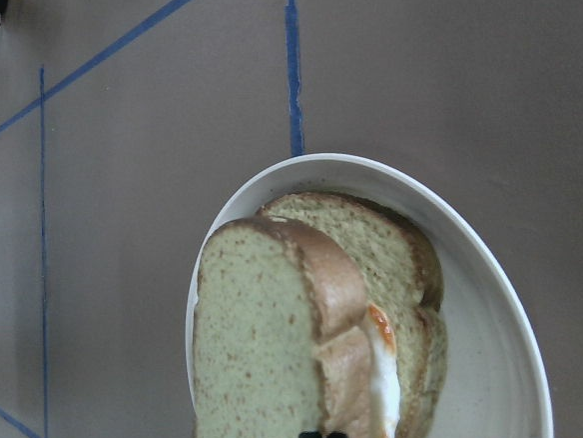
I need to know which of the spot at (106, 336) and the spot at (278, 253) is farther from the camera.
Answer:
the spot at (106, 336)
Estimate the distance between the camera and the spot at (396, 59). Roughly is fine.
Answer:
9 inches
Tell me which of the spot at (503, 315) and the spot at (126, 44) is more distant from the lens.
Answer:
the spot at (126, 44)
